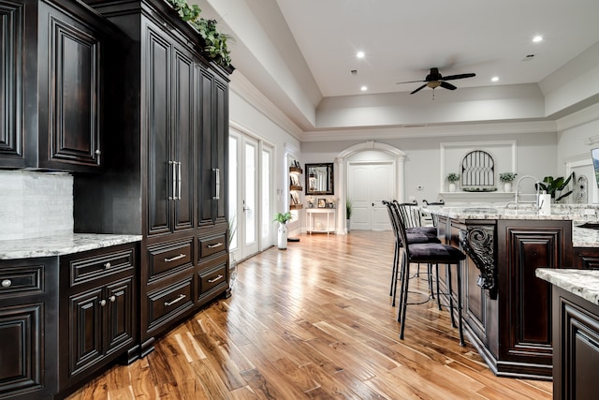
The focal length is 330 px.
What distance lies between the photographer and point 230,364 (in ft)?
7.04

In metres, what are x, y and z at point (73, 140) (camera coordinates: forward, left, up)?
(2.04, 1.42, 0.38)

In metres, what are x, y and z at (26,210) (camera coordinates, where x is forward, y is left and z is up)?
(2.11, 1.77, -0.07)

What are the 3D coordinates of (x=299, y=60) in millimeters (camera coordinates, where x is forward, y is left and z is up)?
(6258, 9, 2682)

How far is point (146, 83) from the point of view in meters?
2.27

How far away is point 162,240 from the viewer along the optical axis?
96.6 inches

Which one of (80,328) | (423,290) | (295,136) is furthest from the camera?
(295,136)

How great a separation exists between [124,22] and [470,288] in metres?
3.18

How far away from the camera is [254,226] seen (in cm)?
621

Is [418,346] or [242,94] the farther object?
[242,94]

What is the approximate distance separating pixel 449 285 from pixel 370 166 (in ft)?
26.1

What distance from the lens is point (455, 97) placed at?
846 cm

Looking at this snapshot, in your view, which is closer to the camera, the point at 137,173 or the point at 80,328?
the point at 80,328

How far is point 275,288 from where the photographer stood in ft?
12.9

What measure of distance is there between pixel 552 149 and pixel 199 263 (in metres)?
9.84

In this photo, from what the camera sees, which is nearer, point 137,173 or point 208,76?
point 137,173

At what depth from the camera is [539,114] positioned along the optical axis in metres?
8.08

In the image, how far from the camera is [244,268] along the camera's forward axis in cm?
500

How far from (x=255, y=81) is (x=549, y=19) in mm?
4688

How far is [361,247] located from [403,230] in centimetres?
457

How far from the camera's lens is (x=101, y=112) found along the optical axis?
224cm

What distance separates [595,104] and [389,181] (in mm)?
5047

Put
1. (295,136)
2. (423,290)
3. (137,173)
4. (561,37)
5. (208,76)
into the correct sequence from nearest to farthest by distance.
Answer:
(137,173) < (208,76) < (423,290) < (561,37) < (295,136)
